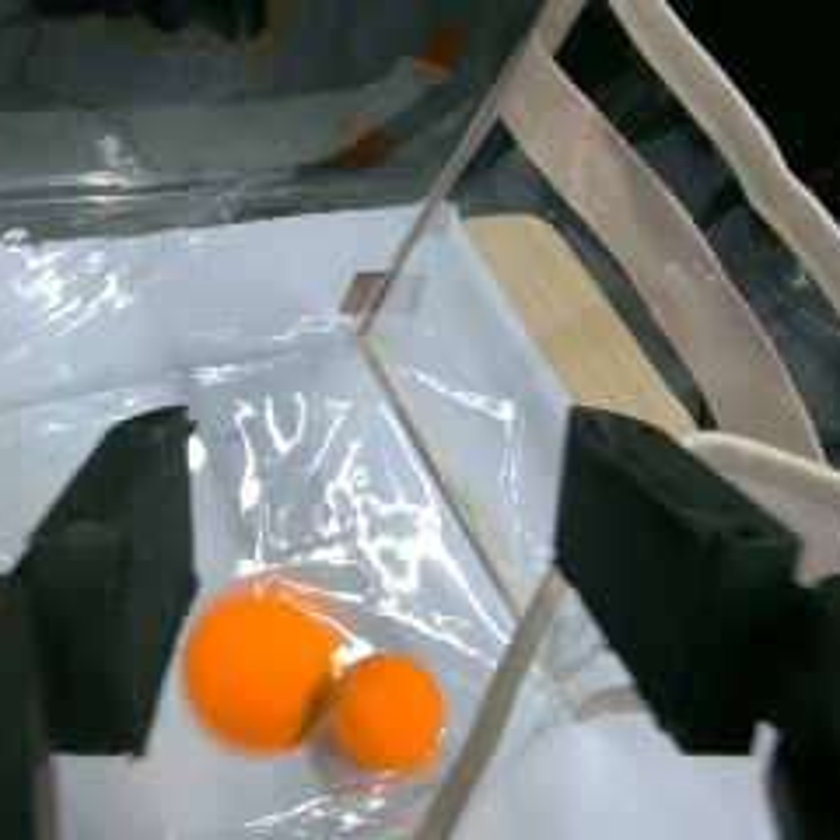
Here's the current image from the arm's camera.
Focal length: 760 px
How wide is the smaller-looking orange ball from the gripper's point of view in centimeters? 3.8 cm.
